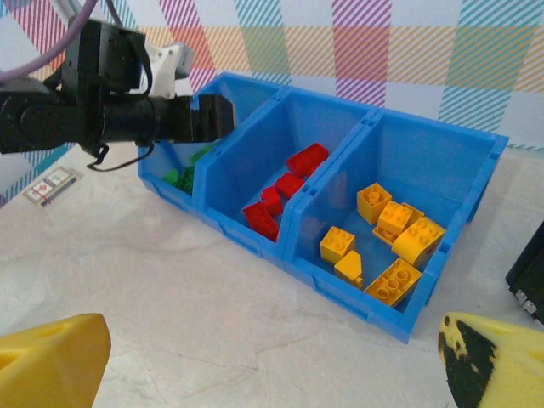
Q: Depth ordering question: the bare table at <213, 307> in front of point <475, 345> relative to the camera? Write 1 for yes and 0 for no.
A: 0
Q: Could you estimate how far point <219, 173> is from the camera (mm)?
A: 452 millimetres.
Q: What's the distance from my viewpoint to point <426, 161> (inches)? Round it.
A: 18 inches.
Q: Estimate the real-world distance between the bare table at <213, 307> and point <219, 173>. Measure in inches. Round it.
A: 7 inches.
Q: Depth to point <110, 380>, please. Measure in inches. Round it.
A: 15 inches.
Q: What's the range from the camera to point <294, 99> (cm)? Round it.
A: 51 centimetres.
